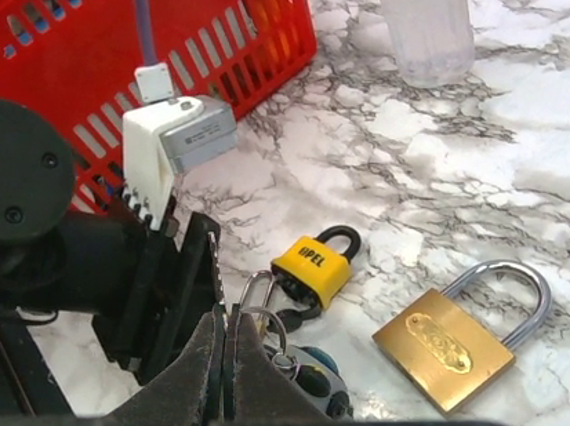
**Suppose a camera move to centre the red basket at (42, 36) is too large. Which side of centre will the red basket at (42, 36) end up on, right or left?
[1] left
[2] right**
[2]

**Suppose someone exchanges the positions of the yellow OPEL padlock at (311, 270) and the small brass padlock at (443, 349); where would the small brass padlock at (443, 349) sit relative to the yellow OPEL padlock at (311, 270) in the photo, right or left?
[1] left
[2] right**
[1]

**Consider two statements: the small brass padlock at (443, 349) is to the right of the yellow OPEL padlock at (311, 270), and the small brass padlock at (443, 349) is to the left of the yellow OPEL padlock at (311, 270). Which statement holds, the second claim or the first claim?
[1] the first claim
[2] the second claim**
[1]

